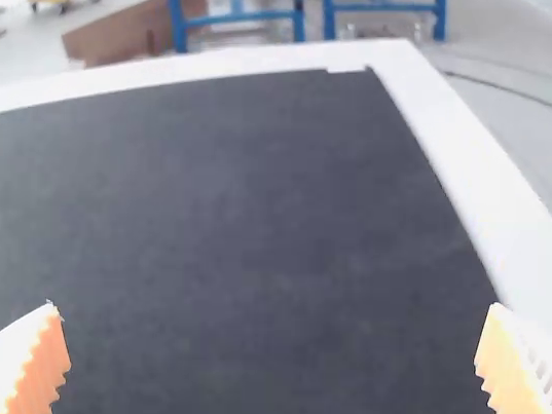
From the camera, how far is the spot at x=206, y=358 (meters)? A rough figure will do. 0.46 m
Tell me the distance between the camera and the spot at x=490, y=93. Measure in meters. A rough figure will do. 2.91 m
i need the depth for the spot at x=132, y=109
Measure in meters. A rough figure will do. 0.88 m
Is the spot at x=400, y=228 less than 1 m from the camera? Yes
